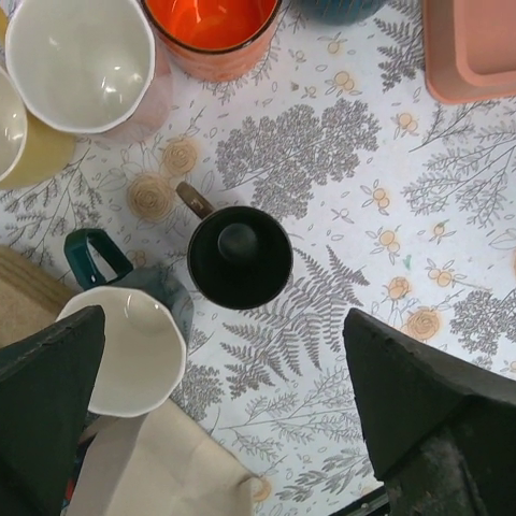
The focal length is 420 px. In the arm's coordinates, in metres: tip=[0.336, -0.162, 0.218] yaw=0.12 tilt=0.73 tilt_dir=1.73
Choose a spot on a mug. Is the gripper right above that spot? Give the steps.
Mug: at (240, 257)
Going straight down, the gripper lands at: (230, 253)
Offset right in the image ≈ 0.008 m
Offset up in the image ≈ -0.003 m
Image right, in the arm's axes = (cos(yaw), sin(yaw)) = (cos(0.12), sin(0.12)) = (0.993, 0.120)
Image up, in the arm's axes = (-sin(yaw), cos(yaw)) = (-0.120, 0.993)
Move = offset right · image right + offset up · image up = 0.008 · (0.993, 0.120) + (-0.003) · (-0.120, 0.993) = (0.008, -0.002) m
New position = tip + move = (0.336, -0.162) + (0.008, -0.002) = (0.344, -0.164) m
Distance to move = √(0.008² + (-0.002)²) = 0.008 m
Lined up (within 0.02 m)? 0.008 < 0.02, so yes
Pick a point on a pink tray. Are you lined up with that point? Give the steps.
Pink tray: at (490, 48)
Going straight down, the gripper lands at: (230, 253)
Offset right in the image ≈ 0.188 m
Offset up in the image ≈ 0.157 m
Image right, in the arm's axes = (cos(yaw), sin(yaw)) = (cos(0.12), sin(0.12)) = (0.993, 0.120)
Image up, in the arm's axes = (-sin(yaw), cos(yaw)) = (-0.120, 0.993)
Move = offset right · image right + offset up · image up = 0.188 · (0.993, 0.120) + 0.157 · (-0.120, 0.993) = (0.168, 0.178) m
New position = tip + move = (0.336, -0.162) + (0.168, 0.178) = (0.504, 0.016) m
Distance to move = √(0.168² + 0.178²) = 0.245 m
Lined up (within 0.02 m)? 0.245 ≥ 0.02, so no
